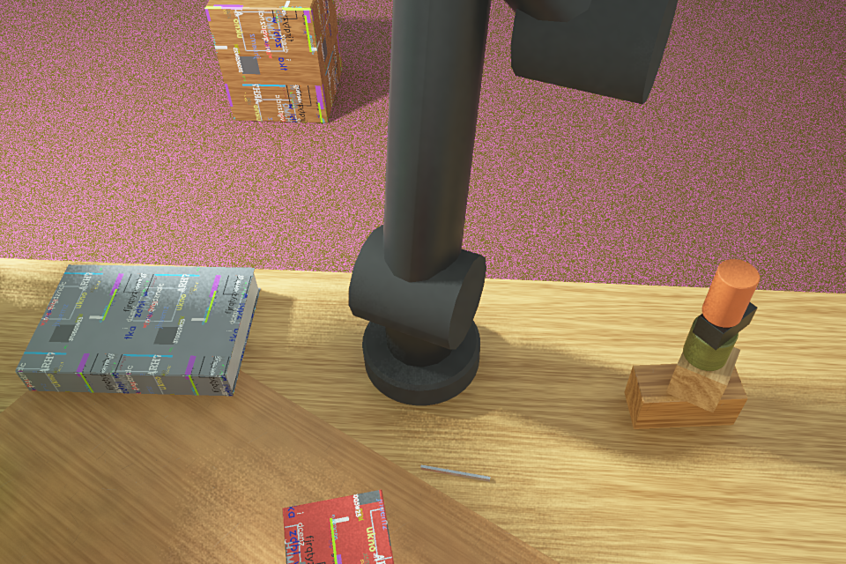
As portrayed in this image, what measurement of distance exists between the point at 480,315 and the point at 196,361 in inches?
11.95

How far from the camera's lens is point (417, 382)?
71.4cm

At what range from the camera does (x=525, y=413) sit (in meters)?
0.73

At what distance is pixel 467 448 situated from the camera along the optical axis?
704 millimetres

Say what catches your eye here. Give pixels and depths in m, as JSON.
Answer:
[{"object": "cylinder", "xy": [730, 293], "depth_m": 0.574}]

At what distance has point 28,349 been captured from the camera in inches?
29.64

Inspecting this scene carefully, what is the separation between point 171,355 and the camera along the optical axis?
743 mm

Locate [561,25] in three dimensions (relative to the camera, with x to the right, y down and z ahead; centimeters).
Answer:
(9.7, -17.9, 51.4)

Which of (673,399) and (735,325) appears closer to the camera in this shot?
(735,325)

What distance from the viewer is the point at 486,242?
1.95m

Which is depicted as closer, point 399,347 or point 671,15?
point 671,15

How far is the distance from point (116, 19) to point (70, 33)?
177mm

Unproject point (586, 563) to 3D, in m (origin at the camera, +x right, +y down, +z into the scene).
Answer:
(0.140, 0.241, 0.629)

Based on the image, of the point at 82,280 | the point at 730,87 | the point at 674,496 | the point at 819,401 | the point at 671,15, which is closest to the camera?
the point at 671,15

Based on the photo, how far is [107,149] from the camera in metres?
2.26

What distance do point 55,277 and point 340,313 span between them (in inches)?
13.72

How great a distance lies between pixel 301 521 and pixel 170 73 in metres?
2.40

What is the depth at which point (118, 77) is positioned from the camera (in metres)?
2.52
